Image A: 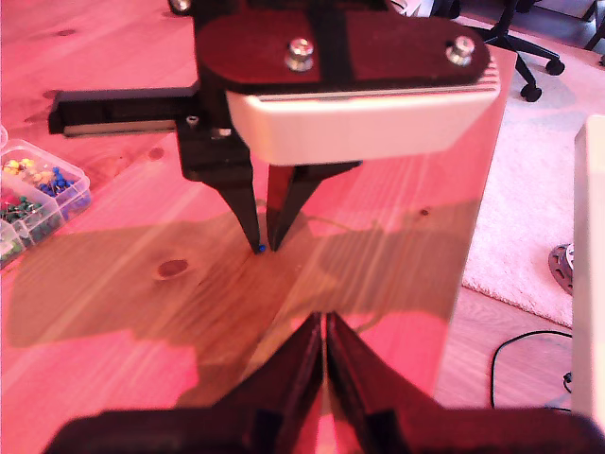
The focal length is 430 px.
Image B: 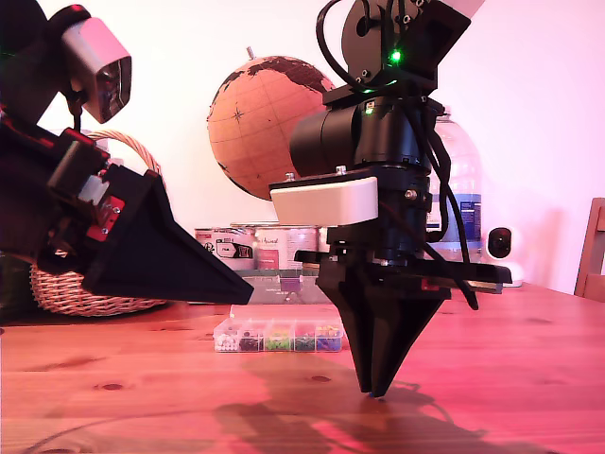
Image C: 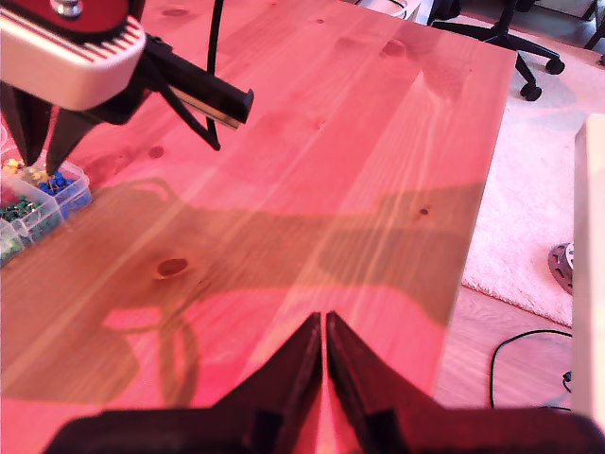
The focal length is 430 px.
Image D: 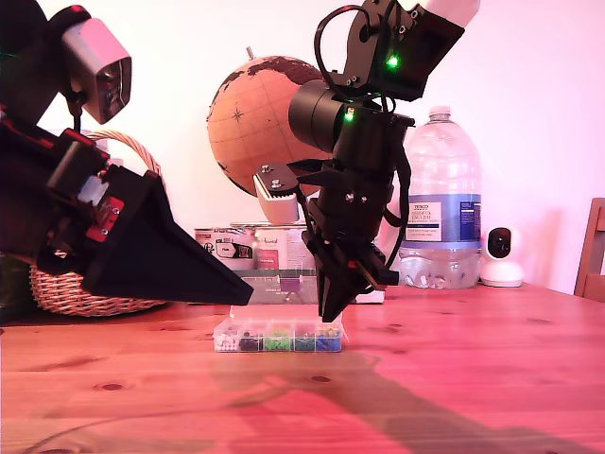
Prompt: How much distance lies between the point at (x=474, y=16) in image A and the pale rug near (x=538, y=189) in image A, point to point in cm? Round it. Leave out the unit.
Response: 144

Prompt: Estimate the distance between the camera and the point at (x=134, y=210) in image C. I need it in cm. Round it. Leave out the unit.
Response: 26

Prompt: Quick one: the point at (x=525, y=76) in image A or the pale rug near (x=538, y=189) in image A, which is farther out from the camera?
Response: point at (x=525, y=76) in image A

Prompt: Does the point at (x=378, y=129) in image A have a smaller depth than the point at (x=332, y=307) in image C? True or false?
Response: True

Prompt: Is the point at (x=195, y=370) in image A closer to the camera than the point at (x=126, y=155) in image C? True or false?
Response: True

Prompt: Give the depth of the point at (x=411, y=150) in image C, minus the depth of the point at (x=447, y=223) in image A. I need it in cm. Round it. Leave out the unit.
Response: 5

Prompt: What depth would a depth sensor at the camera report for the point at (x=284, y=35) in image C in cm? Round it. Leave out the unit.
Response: 45

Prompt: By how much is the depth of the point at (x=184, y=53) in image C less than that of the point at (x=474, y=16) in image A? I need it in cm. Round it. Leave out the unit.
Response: 196

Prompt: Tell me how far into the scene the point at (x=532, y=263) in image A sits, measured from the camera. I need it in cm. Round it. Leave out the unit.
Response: 115

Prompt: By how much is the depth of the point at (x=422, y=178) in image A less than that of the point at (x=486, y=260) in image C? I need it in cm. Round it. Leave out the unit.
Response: 82

